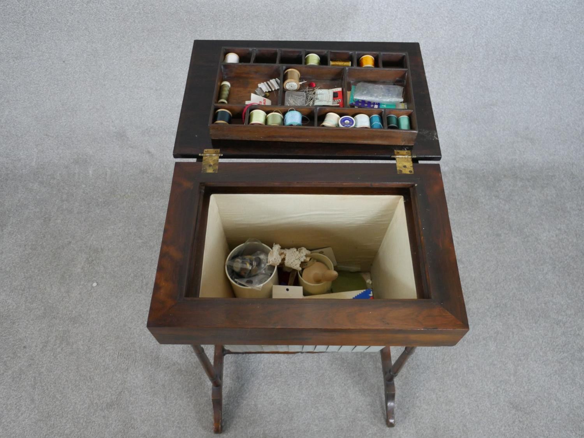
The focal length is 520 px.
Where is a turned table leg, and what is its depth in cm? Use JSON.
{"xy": [390, 379], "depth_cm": 98.0}
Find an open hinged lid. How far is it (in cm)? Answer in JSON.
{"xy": [325, 77], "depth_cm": 89.5}
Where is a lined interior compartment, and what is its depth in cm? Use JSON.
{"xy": [315, 228], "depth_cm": 91.0}
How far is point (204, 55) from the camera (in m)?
0.946
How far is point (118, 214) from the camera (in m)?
1.242
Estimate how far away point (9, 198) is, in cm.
126.8
